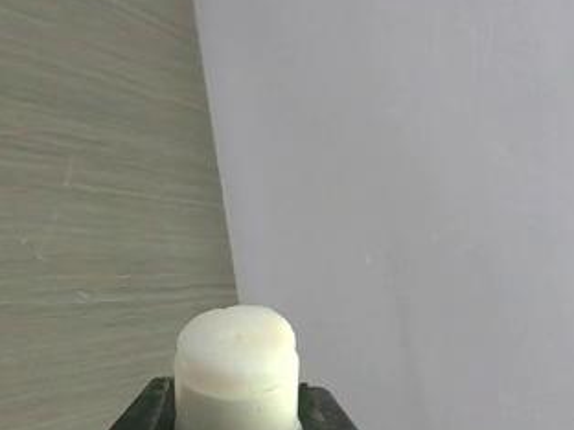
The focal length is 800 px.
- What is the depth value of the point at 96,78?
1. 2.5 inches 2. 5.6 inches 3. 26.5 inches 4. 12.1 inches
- 3
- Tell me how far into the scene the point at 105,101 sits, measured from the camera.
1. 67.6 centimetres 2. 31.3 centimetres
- 1
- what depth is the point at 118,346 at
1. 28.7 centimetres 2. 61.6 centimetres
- 2
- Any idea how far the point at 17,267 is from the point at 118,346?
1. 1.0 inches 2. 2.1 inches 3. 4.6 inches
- 3
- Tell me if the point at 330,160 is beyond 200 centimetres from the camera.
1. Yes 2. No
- 2
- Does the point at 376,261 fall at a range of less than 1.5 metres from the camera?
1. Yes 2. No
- 1
